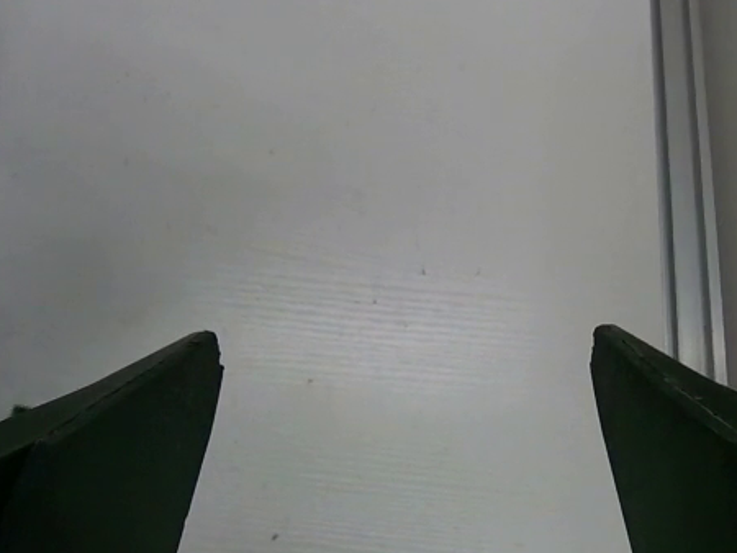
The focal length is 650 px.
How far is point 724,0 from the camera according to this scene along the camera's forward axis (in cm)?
54.6

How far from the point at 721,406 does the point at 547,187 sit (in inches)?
15.03

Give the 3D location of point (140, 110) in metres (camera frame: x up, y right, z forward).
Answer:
(0.104, -0.142, 0.414)

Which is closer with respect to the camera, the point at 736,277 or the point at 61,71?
the point at 61,71

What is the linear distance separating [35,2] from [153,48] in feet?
0.247

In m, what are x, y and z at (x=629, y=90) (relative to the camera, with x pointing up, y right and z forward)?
(0.147, 0.207, 0.491)

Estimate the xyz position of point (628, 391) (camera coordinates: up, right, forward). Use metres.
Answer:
(-0.022, 0.049, 0.119)

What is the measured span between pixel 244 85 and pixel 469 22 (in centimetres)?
17.7

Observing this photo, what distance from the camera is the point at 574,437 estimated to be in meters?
0.410

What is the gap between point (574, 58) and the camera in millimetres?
489

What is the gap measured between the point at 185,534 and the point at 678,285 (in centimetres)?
36.5

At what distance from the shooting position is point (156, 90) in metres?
0.419

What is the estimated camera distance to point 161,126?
413 mm

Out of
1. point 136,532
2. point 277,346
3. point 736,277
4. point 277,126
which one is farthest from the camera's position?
point 736,277

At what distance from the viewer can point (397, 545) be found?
0.374 m

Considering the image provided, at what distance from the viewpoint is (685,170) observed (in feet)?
1.603

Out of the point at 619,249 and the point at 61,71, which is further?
the point at 619,249

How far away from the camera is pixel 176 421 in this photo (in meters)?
0.127

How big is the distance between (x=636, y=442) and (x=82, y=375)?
0.327 meters

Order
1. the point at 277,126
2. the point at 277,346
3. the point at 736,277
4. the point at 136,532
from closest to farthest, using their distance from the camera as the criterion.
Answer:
the point at 136,532 → the point at 277,346 → the point at 277,126 → the point at 736,277

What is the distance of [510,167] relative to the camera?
452 mm

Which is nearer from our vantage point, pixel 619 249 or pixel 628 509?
pixel 628 509

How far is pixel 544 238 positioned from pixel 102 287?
0.282 meters
